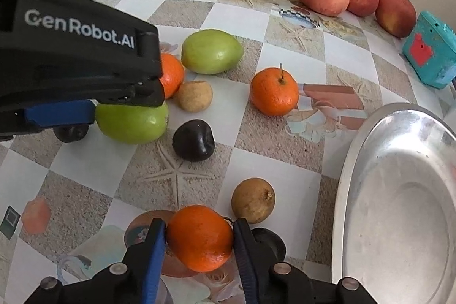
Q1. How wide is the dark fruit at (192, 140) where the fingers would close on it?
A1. My estimate is 27 mm.

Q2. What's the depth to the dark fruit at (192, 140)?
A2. The camera is 146 mm from the dark fruit at (192, 140).

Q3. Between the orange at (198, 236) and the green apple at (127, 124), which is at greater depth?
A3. The green apple lies farther out.

